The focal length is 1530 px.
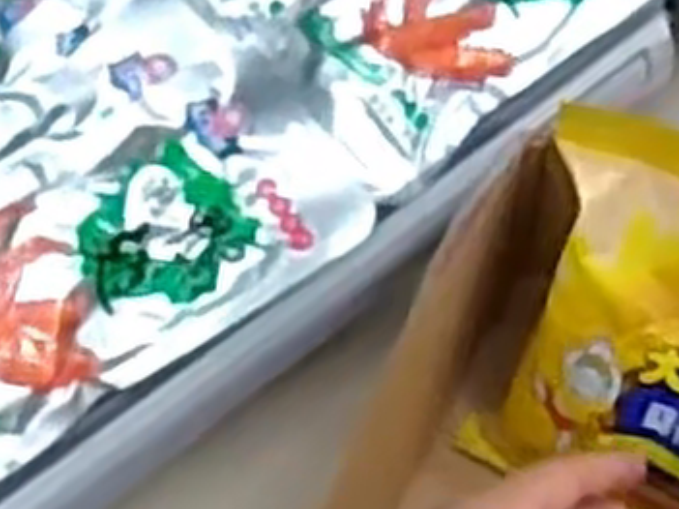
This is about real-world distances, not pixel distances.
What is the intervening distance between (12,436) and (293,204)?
127mm

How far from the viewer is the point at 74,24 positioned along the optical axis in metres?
0.598

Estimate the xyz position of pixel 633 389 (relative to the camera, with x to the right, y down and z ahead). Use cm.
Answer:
(11.2, 5.1, 57.9)

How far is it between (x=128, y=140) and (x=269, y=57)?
70mm

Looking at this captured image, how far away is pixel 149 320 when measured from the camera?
54.8 centimetres

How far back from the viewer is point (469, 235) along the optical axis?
1.844 feet

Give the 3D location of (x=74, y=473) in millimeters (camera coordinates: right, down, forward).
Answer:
(-94, 77, 555)

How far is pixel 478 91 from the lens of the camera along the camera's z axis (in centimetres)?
58.8

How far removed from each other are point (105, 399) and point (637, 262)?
199 millimetres

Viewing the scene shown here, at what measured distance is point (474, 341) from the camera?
658 mm

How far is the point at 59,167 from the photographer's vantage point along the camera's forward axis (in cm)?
56.1

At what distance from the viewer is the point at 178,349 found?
0.550 m

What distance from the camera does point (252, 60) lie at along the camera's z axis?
0.575 meters

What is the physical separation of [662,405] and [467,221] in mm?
104

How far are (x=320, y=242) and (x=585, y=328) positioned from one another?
4.18 inches

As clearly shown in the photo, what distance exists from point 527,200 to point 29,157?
0.201 metres

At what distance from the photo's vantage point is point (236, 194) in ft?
1.831

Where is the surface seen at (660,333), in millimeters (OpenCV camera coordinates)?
(120, 30, 568)
